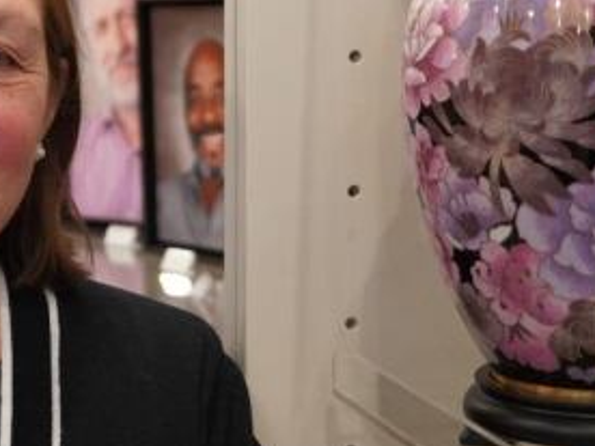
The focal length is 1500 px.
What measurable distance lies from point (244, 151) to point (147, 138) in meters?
0.48

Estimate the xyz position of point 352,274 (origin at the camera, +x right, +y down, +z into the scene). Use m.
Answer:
(0.05, 0.05, 1.36)

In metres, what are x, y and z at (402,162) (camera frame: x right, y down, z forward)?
(0.09, -0.05, 1.37)

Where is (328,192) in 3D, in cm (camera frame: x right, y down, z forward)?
(3, -3, 135)

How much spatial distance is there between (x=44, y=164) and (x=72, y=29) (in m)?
0.16

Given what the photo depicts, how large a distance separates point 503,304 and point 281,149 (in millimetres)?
357

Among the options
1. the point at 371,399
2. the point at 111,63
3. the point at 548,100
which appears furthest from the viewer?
the point at 111,63

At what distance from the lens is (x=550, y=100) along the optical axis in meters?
0.96

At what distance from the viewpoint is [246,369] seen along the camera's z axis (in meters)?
1.36

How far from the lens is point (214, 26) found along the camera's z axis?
67.0 inches

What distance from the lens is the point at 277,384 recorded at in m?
1.37

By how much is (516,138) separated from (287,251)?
40cm

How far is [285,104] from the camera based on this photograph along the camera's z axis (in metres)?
1.33

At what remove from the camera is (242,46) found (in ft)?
4.32

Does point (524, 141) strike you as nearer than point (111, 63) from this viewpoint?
Yes

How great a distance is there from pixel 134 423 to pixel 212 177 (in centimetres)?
48

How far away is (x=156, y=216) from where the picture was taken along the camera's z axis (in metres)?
1.81

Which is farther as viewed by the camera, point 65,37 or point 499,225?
point 65,37

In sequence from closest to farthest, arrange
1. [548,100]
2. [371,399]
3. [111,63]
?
[548,100], [371,399], [111,63]

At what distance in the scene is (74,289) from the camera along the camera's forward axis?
1406 millimetres

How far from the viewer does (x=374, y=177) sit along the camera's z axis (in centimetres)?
136

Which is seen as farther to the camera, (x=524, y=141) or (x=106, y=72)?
(x=106, y=72)

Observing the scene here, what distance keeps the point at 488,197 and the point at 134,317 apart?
1.57ft
